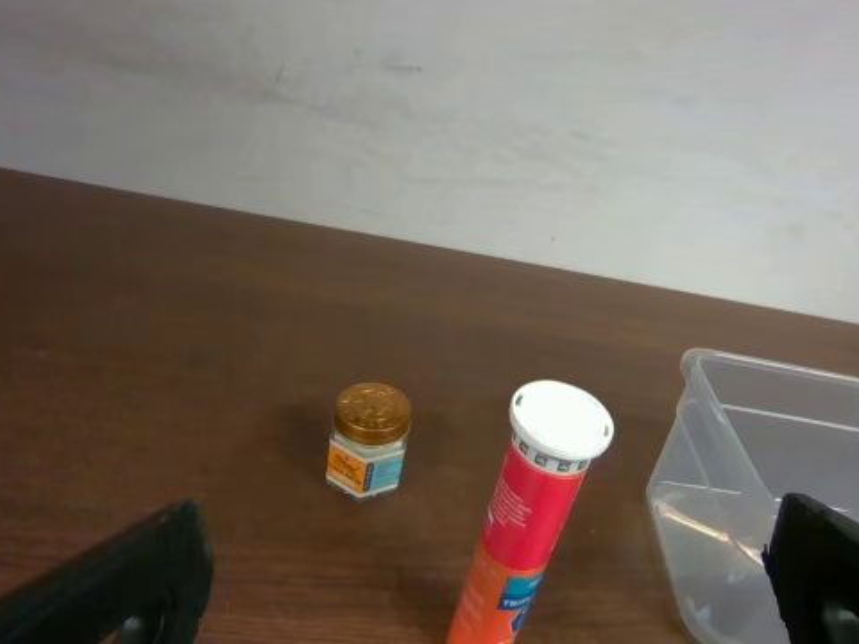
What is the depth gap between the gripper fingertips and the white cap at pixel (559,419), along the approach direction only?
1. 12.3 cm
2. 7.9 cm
2

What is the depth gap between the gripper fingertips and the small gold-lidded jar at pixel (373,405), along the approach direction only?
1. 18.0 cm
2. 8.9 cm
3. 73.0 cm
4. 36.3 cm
1

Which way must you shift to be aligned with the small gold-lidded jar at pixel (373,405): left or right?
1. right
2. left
2

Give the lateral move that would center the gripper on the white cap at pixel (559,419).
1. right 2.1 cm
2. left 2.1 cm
1

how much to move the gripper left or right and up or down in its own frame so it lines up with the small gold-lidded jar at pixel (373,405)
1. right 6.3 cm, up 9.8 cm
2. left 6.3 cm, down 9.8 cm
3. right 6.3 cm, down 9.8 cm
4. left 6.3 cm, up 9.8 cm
2

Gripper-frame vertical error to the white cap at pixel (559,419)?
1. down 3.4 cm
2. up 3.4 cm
1

